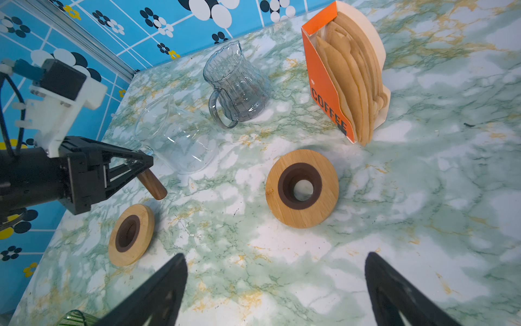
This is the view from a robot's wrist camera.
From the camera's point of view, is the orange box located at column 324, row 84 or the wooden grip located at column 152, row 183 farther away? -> The wooden grip
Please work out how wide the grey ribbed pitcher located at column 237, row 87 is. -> 10.7cm
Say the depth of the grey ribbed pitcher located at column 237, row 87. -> 30.1cm
